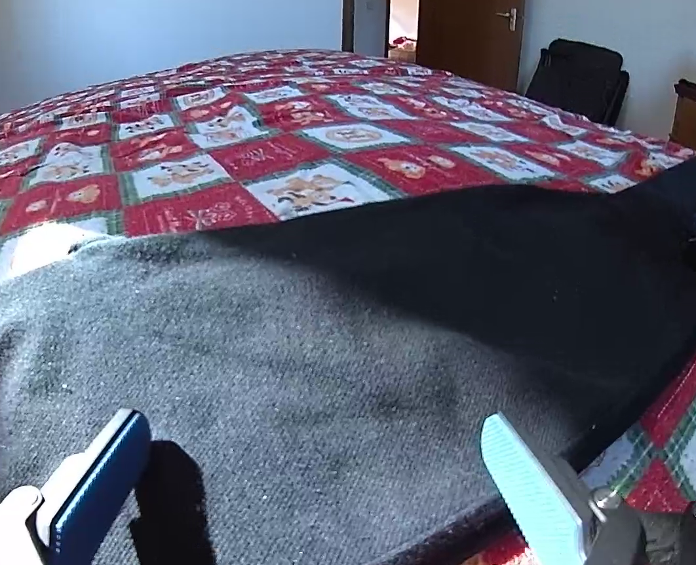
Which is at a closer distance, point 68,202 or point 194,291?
point 194,291

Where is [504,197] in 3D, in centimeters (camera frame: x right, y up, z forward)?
(9.5, 5.1, 22.6)

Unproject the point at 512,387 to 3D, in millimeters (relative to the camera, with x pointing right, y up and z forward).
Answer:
(59, -37, 131)

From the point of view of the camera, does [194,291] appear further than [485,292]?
No

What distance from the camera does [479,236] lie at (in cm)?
19.3

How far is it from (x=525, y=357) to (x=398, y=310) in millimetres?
53

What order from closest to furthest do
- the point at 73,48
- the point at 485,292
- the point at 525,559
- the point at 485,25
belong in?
the point at 525,559 → the point at 485,292 → the point at 73,48 → the point at 485,25

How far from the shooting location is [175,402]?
112 millimetres

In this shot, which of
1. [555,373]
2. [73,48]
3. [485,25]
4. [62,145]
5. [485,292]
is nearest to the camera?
[555,373]

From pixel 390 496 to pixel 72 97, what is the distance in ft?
3.891

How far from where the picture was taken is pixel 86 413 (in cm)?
10.2

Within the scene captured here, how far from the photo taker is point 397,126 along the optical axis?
0.406 metres

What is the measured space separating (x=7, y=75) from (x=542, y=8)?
310.3cm

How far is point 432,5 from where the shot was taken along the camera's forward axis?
8.084ft

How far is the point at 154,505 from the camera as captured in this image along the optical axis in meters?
0.087

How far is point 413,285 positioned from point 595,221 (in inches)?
6.35

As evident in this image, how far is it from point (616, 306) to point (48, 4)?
8.124 ft

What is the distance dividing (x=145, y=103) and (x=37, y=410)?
0.601 metres

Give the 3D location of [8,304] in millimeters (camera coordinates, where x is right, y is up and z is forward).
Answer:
(-137, -8, 119)

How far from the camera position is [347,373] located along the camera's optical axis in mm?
128

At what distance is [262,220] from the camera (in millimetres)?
225

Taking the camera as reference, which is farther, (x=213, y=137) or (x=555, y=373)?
(x=213, y=137)

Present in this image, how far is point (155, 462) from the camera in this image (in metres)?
0.097
